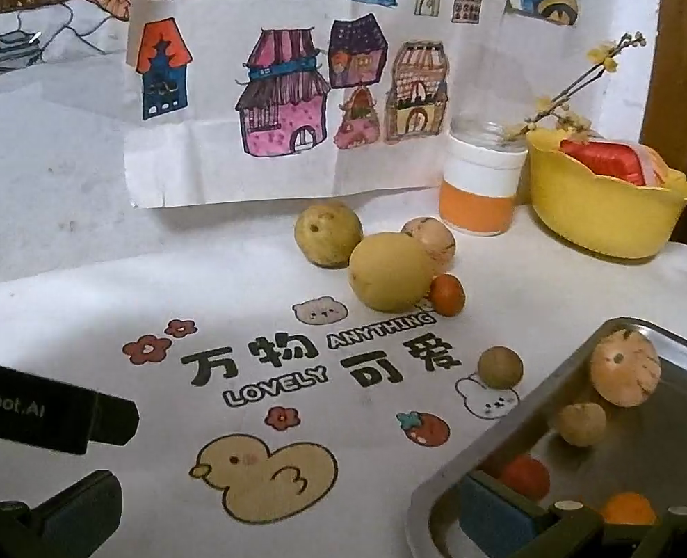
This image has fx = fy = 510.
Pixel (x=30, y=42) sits 0.306 meters from the camera.
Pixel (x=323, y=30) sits 0.398 meters from the camera.
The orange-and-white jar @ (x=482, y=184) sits 0.492 meters from the camera.
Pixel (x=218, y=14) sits 0.361 meters from the camera.
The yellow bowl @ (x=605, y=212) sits 0.462 meters from the camera.
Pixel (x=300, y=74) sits 0.411 meters from the camera.
